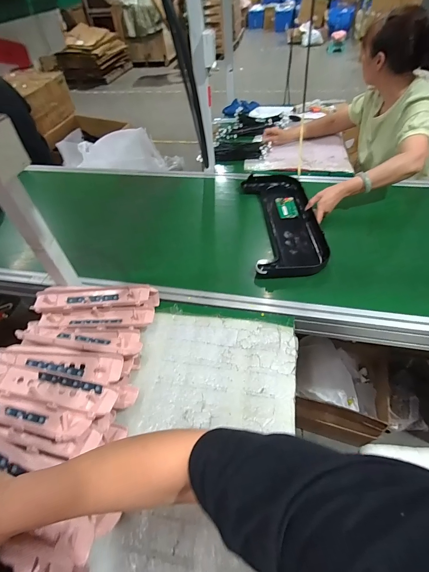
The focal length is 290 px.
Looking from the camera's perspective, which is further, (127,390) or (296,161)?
(296,161)

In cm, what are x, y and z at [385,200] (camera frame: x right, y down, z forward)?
(59.3, -29.9, 102.5)

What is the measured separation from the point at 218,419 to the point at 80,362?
29.4cm

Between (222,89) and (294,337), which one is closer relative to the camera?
(294,337)

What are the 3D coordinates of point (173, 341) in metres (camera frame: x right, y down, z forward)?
(-0.097, 0.129, 0.689)

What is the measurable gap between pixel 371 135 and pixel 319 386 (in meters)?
1.015

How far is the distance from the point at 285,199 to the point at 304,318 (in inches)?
18.74

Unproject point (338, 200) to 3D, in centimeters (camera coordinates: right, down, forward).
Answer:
(38.3, -26.4, 90.9)

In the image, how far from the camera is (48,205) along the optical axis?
1239mm

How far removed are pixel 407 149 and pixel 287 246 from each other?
47.0 centimetres

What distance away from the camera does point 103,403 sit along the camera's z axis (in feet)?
1.628

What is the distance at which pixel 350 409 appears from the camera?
1.068 m

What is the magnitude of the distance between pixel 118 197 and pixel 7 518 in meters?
1.224

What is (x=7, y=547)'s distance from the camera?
1.236 ft

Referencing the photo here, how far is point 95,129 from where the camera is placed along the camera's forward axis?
7.640 feet

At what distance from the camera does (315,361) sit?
3.837 feet

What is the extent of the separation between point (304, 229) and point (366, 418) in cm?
70.1

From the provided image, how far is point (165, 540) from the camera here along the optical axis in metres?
0.455

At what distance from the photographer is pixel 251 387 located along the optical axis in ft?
1.993

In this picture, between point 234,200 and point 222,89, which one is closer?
point 234,200

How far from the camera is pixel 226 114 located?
5.253 feet

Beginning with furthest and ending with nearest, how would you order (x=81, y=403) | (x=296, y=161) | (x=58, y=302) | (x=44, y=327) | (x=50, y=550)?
(x=296, y=161) > (x=58, y=302) > (x=44, y=327) > (x=81, y=403) > (x=50, y=550)

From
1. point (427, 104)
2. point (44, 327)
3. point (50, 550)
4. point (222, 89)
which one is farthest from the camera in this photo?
point (222, 89)
